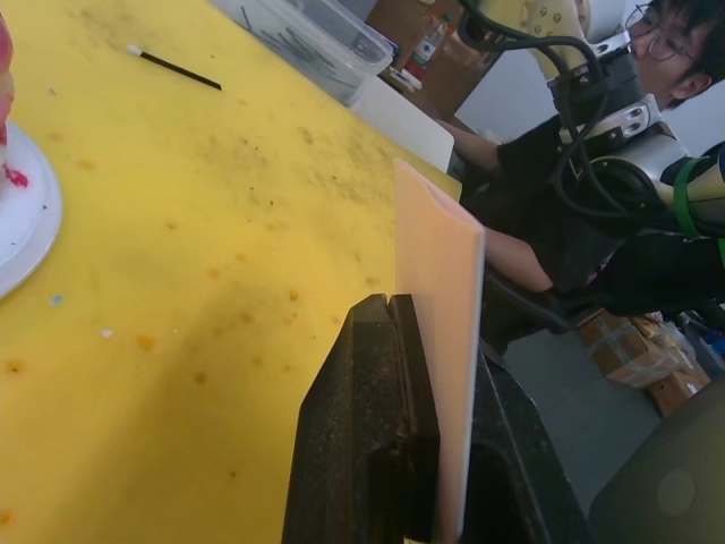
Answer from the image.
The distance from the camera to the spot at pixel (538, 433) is 0.062 m.
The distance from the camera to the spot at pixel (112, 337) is 0.149 m.
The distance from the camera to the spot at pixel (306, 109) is 0.352 m.
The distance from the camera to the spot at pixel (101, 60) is 0.243 m.
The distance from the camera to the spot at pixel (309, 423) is 0.062 m.
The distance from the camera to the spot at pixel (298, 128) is 0.323 m.
